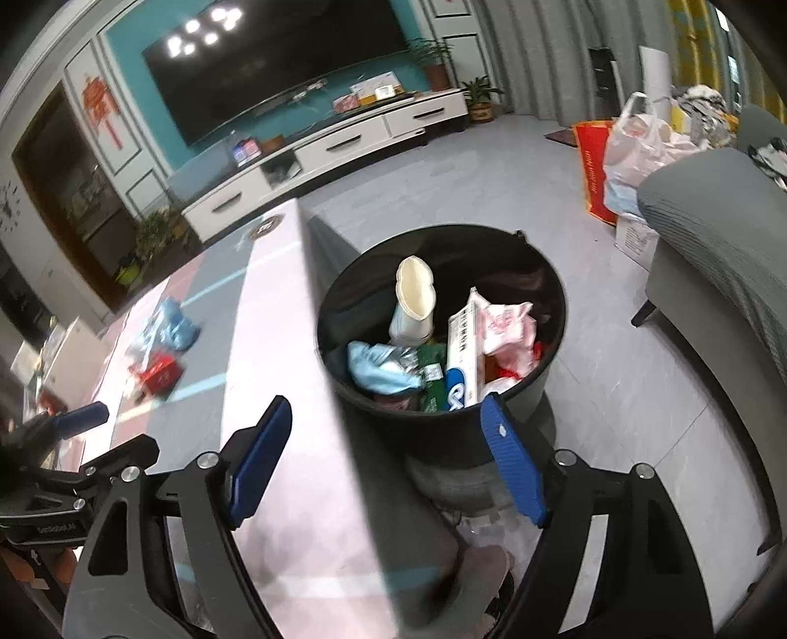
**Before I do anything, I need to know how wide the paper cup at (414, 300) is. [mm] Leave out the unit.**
39

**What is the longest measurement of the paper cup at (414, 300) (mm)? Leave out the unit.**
104

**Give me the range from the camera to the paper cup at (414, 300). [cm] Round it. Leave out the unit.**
31

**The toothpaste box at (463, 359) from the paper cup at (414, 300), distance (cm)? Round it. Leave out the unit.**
8

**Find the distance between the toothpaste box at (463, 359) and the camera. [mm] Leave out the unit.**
295

